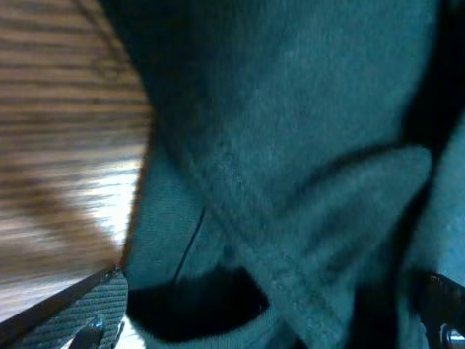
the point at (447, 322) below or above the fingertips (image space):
below
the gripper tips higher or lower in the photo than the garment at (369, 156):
lower
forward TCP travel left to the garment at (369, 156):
2.1 centimetres
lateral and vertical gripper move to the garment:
3.0 centimetres right / 3.3 centimetres up
